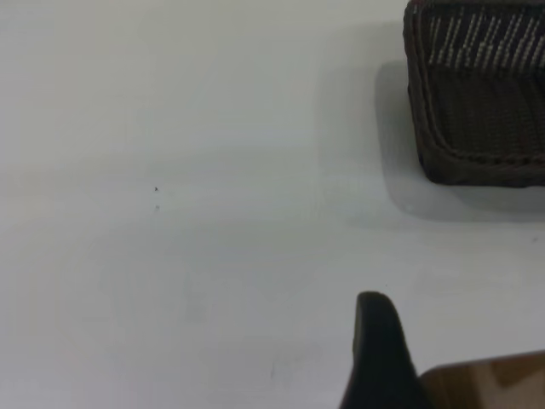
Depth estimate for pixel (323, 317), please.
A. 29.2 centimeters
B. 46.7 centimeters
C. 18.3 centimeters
B.
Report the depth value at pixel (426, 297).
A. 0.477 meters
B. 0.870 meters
A.
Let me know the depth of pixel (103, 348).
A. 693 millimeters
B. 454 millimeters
B.
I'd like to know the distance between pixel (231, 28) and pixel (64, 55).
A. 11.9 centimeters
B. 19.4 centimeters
B.
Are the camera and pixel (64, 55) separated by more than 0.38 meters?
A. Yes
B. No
A.
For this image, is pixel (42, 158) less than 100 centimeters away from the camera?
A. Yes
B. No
A.
